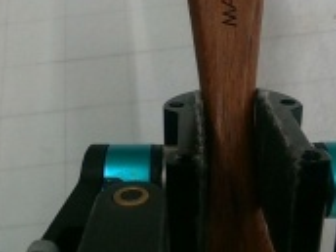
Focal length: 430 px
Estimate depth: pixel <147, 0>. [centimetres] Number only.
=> 16.8
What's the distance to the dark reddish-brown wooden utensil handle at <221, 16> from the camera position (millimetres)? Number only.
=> 89
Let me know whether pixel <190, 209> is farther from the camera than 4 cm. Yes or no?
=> Yes
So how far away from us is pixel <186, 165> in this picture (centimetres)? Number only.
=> 7.3
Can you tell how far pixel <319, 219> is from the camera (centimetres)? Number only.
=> 7.3
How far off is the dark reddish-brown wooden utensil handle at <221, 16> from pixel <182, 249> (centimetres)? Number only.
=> 4.8
